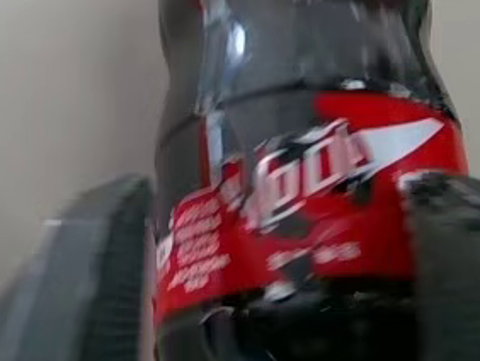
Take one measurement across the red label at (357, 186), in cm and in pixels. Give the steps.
Physical size ≈ 5.0 cm
Edges: (171, 219), (466, 167)
Apparent size = √((466 − 171)² + (219 − 167)²) = 300 px
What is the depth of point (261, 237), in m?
0.094
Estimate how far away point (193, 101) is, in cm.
11.7
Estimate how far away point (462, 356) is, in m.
0.074
